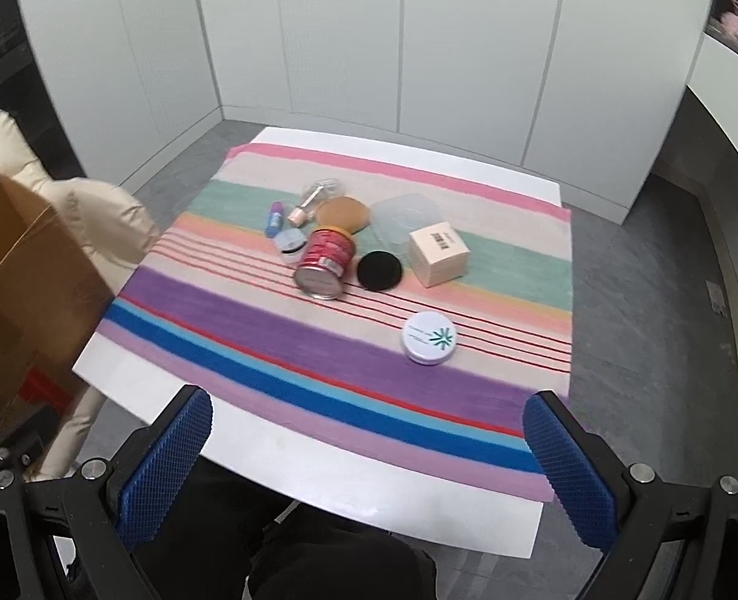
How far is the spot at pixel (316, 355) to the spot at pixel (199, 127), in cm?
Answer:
153.7cm
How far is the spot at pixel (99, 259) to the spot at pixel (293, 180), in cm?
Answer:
36.2cm
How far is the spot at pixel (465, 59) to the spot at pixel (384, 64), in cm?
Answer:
28.0cm
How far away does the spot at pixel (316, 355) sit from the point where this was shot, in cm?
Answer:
37.3cm
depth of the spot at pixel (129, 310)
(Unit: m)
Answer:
0.398m
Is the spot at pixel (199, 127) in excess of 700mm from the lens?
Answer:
yes
